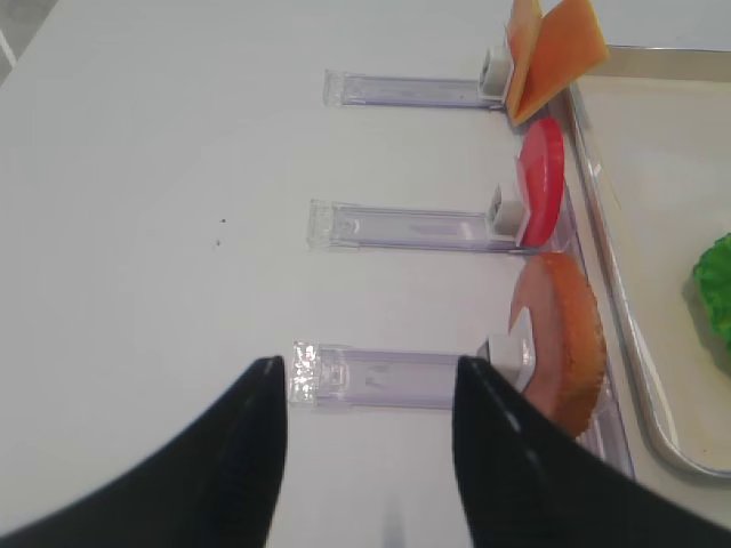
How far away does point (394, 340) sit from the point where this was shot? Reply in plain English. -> Approximately 341 mm.
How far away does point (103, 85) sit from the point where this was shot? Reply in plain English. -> Approximately 494 mm.
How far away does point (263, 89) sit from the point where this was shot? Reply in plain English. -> Approximately 488 mm.
